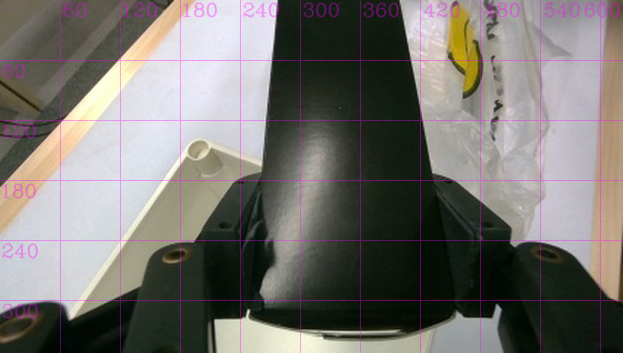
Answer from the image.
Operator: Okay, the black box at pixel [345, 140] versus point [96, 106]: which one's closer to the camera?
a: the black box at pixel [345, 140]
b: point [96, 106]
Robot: a
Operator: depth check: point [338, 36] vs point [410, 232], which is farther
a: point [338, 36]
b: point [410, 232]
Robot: a
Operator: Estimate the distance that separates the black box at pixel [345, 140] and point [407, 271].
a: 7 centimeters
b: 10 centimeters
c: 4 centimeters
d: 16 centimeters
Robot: c
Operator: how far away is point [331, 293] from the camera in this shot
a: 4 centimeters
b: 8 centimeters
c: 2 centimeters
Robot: b
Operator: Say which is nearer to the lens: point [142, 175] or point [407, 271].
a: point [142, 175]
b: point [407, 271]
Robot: b
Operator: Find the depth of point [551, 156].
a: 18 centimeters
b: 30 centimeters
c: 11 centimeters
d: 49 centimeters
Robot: b
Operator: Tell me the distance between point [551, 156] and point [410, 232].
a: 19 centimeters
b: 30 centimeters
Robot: b
